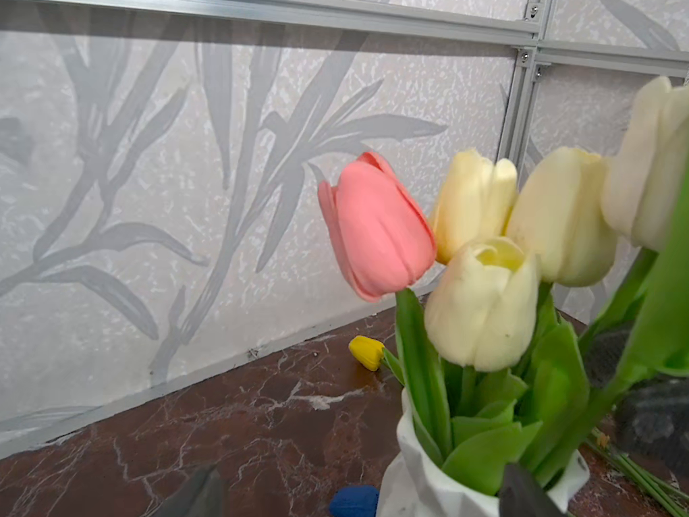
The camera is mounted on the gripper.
To grasp the pink tulip at <382, 239>, the gripper must open about 1.2 inches.
From the cream tulip at <481, 307> to the pink tulip at <382, 239> it is 1.4 inches.
The true width of the cream tulip at <481, 307> is 1.2 inches.
